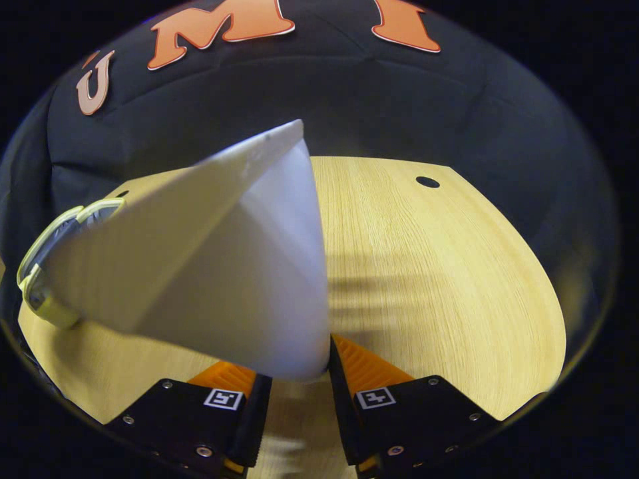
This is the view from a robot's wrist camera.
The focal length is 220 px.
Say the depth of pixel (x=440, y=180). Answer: I'd estimate 43.9 centimeters.
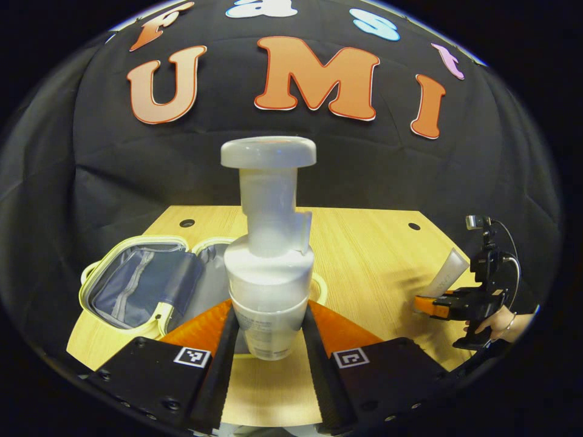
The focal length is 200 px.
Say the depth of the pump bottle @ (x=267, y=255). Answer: I'd estimate 8.7 centimeters.
